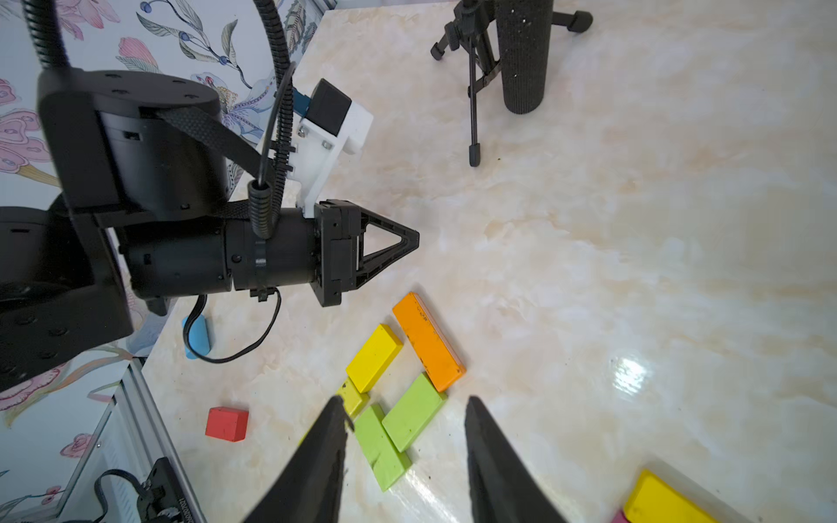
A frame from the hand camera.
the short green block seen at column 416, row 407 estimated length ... 6.1 centimeters
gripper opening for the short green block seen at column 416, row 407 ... 3.1 centimeters
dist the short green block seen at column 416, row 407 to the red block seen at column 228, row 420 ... 26.4 centimeters
